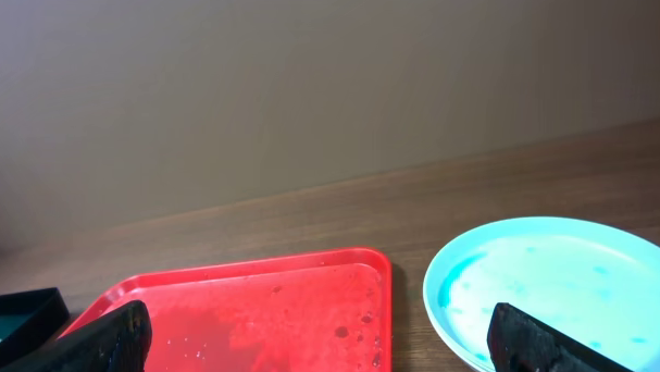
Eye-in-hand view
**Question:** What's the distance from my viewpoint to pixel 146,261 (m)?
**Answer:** Approximately 0.570 metres.

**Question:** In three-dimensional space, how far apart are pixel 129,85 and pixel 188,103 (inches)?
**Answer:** Approximately 4.3 inches.

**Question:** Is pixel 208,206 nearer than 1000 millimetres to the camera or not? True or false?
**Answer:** True.

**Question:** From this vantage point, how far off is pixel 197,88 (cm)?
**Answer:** Approximately 59.5 centimetres.

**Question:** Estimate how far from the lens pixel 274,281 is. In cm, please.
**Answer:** Approximately 42.2 centimetres.

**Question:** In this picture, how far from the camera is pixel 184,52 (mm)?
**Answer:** Approximately 570 millimetres.

